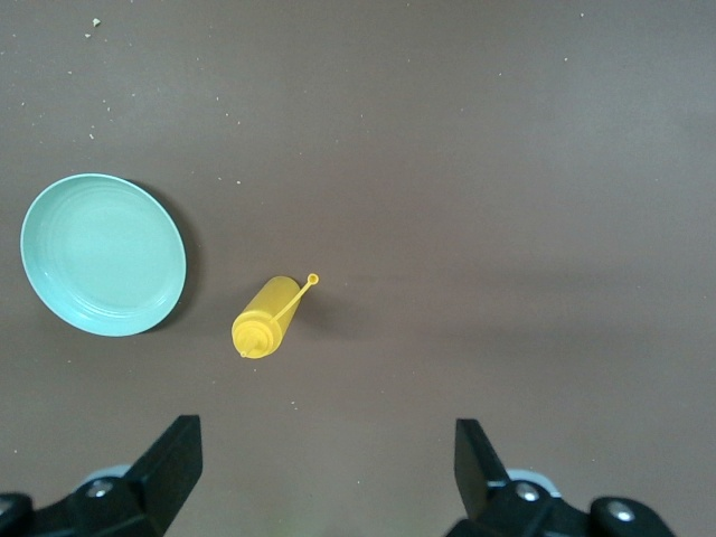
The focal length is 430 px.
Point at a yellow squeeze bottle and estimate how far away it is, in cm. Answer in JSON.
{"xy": [260, 329], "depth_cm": 39.3}
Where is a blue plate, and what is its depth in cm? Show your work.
Pixel: (101, 245)
Edge pixels: (41, 193), (165, 316)
Size in pixels = sqrt((165 - 41)^2 + (316 - 193)^2) = 175 px
Actual size ≈ 19.9 cm
Distance from the camera = focal length * actual size / size in pixels = 430 * 19.9 / 175 = 48.9 cm
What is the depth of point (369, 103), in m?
0.490
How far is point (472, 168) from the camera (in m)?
0.503
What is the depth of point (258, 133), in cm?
50.0
